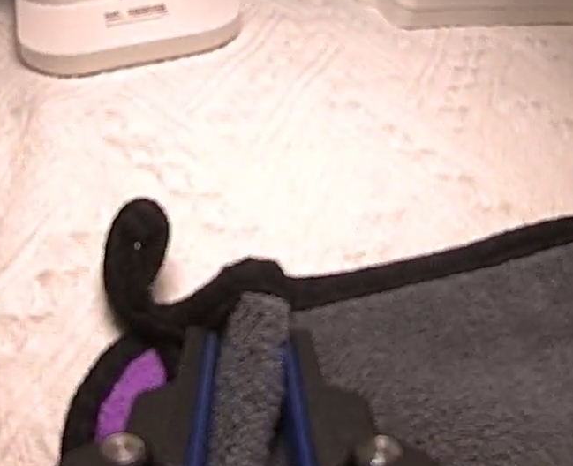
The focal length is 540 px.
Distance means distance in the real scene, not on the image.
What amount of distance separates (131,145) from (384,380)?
4.55 inches

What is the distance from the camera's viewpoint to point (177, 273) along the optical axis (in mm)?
151

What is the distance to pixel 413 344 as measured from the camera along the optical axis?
136 millimetres

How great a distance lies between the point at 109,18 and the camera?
0.706ft

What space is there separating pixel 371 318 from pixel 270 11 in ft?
0.568

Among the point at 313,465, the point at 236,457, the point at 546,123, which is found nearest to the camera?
the point at 313,465

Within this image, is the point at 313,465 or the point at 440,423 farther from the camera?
the point at 440,423

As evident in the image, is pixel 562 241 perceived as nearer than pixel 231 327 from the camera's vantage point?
No

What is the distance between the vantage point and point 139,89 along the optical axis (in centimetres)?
20.1

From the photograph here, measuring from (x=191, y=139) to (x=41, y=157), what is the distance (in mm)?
54

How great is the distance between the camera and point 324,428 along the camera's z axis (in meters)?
0.088

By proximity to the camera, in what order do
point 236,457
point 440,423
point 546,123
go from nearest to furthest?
1. point 236,457
2. point 440,423
3. point 546,123

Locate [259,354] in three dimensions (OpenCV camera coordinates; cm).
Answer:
(-0.6, 2.6, 11.4)

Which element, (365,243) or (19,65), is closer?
(365,243)

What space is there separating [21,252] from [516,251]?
0.151 metres

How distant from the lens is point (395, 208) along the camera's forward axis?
0.176 m

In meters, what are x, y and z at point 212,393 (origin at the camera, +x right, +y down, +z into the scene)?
(-0.014, 0.032, 0.103)

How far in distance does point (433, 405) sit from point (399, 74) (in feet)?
0.497

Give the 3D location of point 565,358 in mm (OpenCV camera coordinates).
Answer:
(79, 35, 135)

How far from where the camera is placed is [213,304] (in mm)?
128

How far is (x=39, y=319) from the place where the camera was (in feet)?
0.443

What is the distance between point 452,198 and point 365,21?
0.120m

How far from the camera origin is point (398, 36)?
249 millimetres
